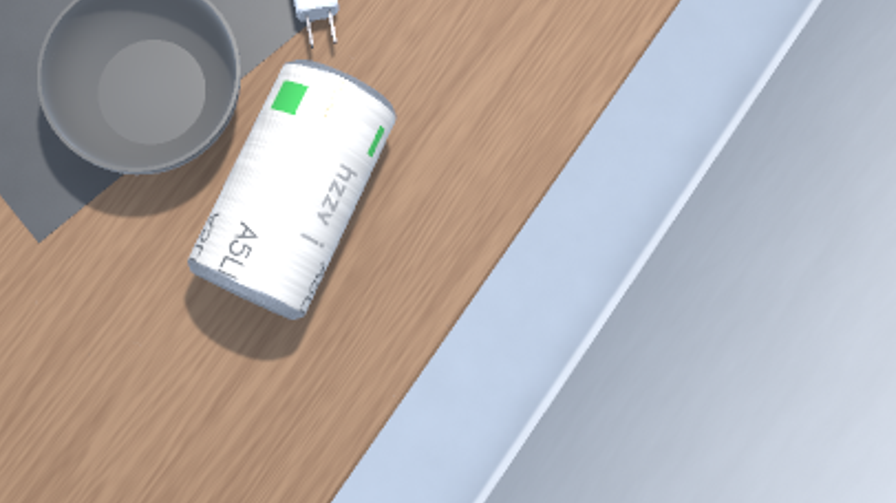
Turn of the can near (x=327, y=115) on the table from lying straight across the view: 66 degrees
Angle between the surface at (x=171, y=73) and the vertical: 90 degrees
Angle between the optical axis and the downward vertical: 8 degrees
